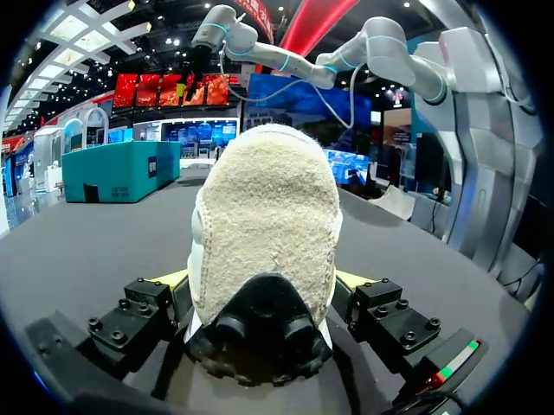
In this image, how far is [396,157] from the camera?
11.697 ft

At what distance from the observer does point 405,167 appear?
74.06 inches

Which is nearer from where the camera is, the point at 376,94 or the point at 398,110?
the point at 398,110

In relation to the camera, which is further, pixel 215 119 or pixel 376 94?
pixel 215 119

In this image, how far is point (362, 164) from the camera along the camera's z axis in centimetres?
266.7

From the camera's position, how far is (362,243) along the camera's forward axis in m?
0.240

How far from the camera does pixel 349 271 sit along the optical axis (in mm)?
178

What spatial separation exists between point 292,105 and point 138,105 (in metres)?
4.929

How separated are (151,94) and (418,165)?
20.723 feet

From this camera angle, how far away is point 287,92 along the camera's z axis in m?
2.094

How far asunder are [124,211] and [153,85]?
19.878ft

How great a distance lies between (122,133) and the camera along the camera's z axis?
3929 mm

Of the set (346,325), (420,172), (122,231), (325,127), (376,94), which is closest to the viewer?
(346,325)

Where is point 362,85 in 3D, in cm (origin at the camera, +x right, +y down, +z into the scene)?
(244.9, -329.6, 368.7)

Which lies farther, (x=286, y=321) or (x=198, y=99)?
(x=198, y=99)

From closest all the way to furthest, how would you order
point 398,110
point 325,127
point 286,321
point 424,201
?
point 286,321 < point 424,201 < point 325,127 < point 398,110

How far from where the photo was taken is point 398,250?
0.218 m

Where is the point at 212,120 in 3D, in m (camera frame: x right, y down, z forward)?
(-1.848, -2.711, 5.081)

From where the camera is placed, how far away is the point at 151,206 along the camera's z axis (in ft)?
1.070

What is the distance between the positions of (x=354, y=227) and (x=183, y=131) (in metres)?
5.966

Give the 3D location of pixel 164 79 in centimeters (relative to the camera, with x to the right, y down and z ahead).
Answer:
(-322.9, -385.6, 383.7)

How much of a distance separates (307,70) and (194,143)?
545.6 cm

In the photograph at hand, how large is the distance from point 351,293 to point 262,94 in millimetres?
2445
